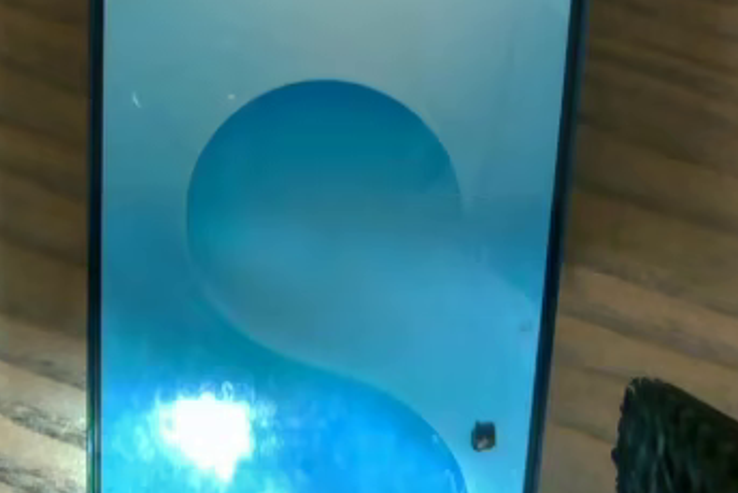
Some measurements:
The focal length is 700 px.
the phone seen at [338, 31] above/below tool axis (wrist cam)	up 4.4 cm
TCP to the phone seen at [338, 31] along tool axis	3.4 cm
the phone seen at [338, 31] lateral displacement	right 0.8 cm
